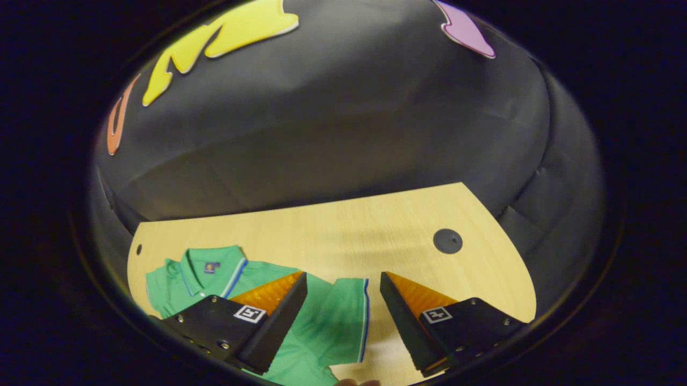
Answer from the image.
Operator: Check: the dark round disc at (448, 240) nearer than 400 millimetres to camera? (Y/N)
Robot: Y
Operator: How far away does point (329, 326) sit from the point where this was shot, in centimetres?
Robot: Looks like 16.0 centimetres.
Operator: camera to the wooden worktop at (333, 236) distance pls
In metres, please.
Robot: Its depth is about 0.274 metres.
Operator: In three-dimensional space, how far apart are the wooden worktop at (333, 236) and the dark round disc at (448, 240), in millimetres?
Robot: I get 196 millimetres.
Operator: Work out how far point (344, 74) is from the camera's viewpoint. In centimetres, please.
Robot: 16.3 centimetres or so.
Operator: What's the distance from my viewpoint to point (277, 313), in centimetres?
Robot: The depth is 7.1 centimetres.
